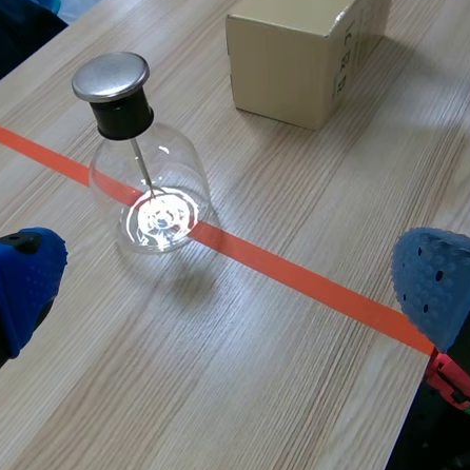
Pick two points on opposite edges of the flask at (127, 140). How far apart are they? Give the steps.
Physical size ≈ 16.1 cm
Edges: (88, 62), (180, 246)
Size in pixels = √((180 − 88)² + (246 − 62)²) = 206 px
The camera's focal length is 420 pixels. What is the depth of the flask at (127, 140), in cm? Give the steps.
Depth = focal length × physical size / size in pixels = 420 × 16.1 / 206 = 32.8 cm
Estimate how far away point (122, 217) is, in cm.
32.6
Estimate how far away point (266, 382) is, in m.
0.285
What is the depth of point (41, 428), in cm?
29.5
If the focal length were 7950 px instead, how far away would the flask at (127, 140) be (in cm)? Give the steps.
Depth = focal length × physical size / size in pixels = 7950 × 16.1 / 206 = 621.3 cm
